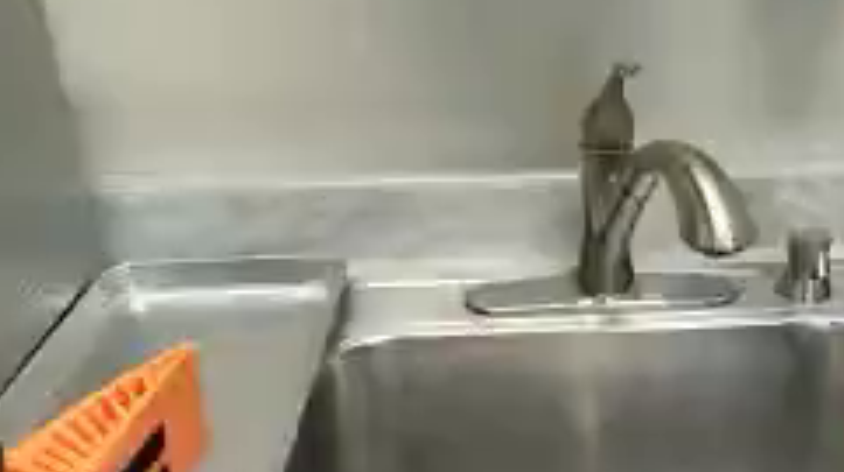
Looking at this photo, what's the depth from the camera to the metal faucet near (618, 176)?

71.9 cm

